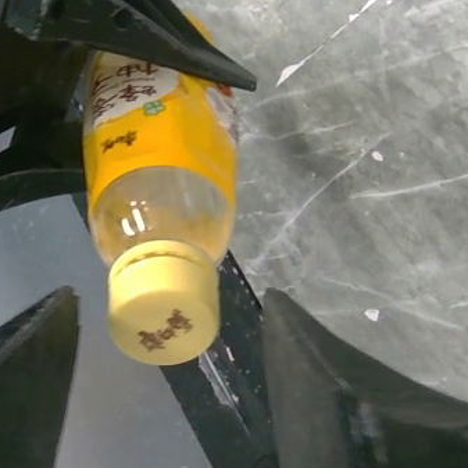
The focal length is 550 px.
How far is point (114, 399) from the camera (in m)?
0.515
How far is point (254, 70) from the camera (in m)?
0.401
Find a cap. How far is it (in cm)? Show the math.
Pixel: (161, 281)
Opposite edges: (164, 242), (164, 364)
Size in the image = 364 − 242 = 122 px
Actual size ≈ 3.3 cm
Distance from the camera = focal length × actual size ÷ size in the image = 550 × 3.3 ÷ 122 = 14.9 cm
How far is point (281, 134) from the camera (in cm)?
39.4
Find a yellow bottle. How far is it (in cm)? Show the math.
Pixel: (159, 127)
Opposite edges: (89, 207), (233, 213)
Size in the image = √((233 − 89)² + (213 − 207)²) = 144 px
Actual size ≈ 4.8 cm
Distance from the camera = focal length × actual size ÷ size in the image = 550 × 4.8 ÷ 144 = 18.3 cm
